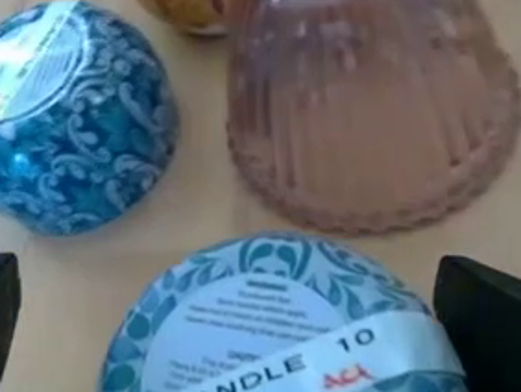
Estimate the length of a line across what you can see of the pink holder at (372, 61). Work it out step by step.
Real size ~ 5.5 cm
Opposite edges: (232, 46), (490, 27)
Apparent size = sqrt((490 - 232)**2 + (46 - 27)**2) = 259 px
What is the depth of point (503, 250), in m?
0.120
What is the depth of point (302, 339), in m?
0.083
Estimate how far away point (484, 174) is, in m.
0.128
